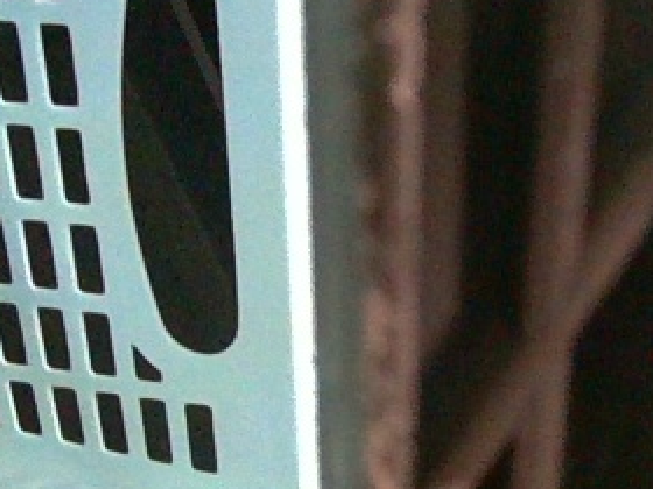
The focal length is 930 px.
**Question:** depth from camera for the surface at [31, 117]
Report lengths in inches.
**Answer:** Approx. 11.2in

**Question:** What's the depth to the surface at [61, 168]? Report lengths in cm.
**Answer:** Approx. 28.8cm

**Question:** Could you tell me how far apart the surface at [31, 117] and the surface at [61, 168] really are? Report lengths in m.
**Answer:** Approx. 0.016m

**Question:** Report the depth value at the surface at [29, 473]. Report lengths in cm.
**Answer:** Approx. 32.6cm

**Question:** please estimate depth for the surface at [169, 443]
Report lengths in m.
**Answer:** Approx. 0.296m

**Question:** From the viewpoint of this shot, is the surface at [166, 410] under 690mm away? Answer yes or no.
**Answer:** Yes

